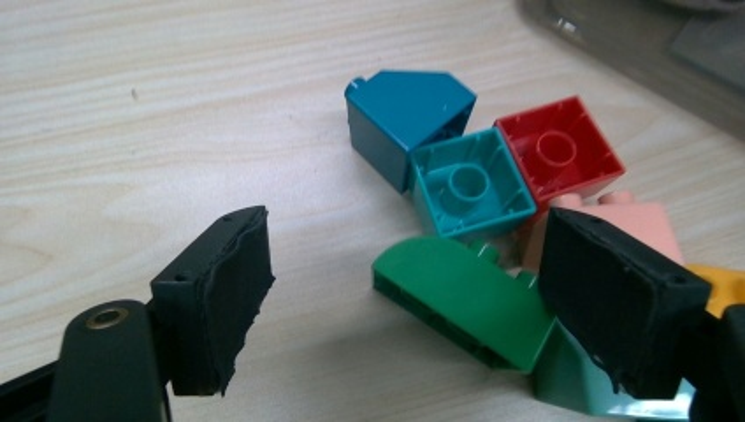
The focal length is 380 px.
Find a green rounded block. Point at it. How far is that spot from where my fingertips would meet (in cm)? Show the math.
Where the fingertips would meet: pixel (404, 236), depth ≈ 11.4 cm
Green rounded block: pixel (441, 276), depth ≈ 10.3 cm
Forward = object depth - fingertip depth = 10.3 - 11.4 = -1.1 cm
Right of the fingertips ≈ 0.9 cm
Down from the fingertips ≈ 1.0 cm
Straight-line distance = √(forward² + right² + down²) = √((-1.1)² + 0.9² + 1.0²) = 1.7 cm
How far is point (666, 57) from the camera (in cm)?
16.1
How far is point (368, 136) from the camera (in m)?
0.13
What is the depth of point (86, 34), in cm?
17.7
